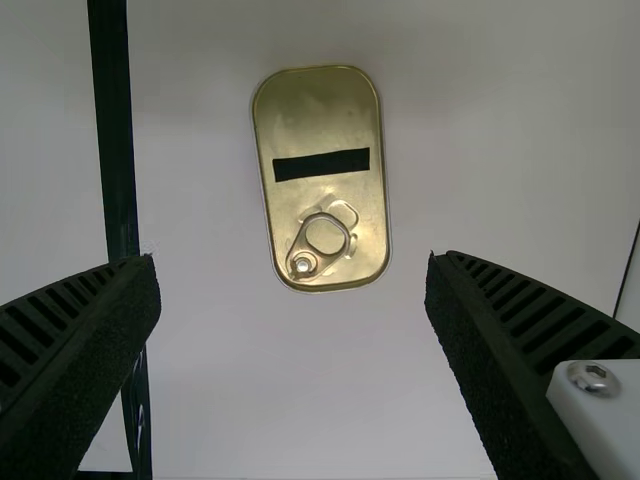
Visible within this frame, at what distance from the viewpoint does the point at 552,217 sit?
235mm

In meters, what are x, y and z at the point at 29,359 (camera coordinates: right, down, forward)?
(-0.055, 0.023, 0.073)

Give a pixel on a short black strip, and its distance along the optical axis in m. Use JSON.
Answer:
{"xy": [322, 164], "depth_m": 0.175}

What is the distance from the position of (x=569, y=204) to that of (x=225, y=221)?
0.669 ft

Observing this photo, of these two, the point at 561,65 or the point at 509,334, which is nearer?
the point at 509,334

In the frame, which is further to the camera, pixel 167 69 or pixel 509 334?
pixel 167 69

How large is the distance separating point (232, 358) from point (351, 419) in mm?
91

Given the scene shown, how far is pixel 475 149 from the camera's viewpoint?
22.2 centimetres

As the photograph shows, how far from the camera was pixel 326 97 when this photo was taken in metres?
0.167

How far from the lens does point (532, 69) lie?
212mm

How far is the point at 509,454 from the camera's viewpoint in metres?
0.067

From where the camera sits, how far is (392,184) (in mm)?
224

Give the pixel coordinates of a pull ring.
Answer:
(346, 239)

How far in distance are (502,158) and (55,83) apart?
0.804 ft

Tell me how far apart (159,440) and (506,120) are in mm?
295

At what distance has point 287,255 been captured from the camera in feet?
0.607

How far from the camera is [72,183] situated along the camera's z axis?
0.705ft

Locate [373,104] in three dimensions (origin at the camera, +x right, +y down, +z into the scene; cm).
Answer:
(2.3, -5.8, 16.8)

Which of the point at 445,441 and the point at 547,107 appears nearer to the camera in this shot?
the point at 547,107
